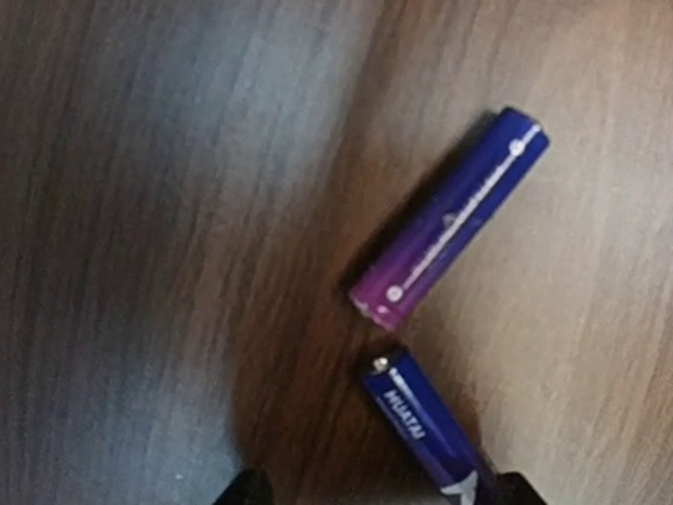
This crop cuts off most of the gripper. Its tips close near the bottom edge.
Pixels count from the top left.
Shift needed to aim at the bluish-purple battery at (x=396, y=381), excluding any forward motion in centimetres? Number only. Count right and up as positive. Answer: (+0.2, +2.0)
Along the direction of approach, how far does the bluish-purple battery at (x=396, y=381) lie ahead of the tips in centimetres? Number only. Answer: 1.0
